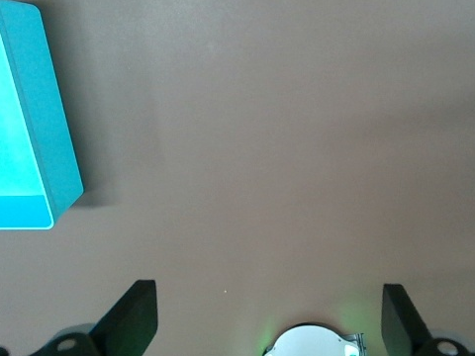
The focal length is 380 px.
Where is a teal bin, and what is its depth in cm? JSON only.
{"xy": [28, 181], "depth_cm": 64.5}
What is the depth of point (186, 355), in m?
0.762
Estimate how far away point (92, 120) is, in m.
0.605
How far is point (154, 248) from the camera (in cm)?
68.1
